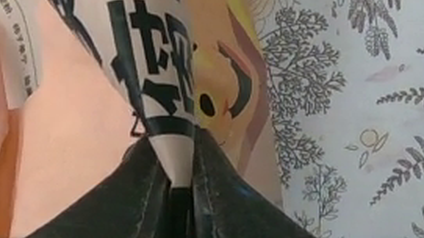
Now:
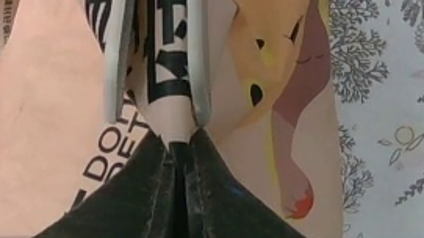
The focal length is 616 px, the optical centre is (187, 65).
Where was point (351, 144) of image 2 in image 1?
[320, 154]
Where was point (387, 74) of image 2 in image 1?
[344, 82]
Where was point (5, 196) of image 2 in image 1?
out of view
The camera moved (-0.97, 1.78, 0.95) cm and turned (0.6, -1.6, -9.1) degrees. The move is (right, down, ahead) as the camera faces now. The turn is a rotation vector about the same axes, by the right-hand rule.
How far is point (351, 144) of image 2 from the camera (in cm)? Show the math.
Same point in image 1: (320, 154)
Lens distortion: small
Without the rotation = (320, 154) rotated by (-0.6, 1.6, 9.1) degrees = (322, 183)
Disparity in y = 183 - 144 = 39 px
Pixels from centre = 183 - 65 = 118 px
Depth = (focal length * move down - pixels from centre * move ahead) / disparity = (616 * 1.78 - 118 * 0.95) / 39 = (1096.48 - 112.1) / 39 = 984.38 / 39 = 25.2 cm
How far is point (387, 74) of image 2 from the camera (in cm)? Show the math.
Same point in image 1: (344, 82)
Lens distortion: small
Without the rotation = (344, 82) rotated by (-0.6, 1.6, 9.1) degrees = (357, 115)
Disparity in y = 115 - 74 = 41 px
Pixels from centre = 115 - 65 = 50 px
Depth = (focal length * move down - pixels from centre * move ahead) / disparity = (616 * 1.78 - 50 * 0.95) / 41 = (1096.48 - 47.5) / 41 = 1048.98 / 41 = 25.6 cm
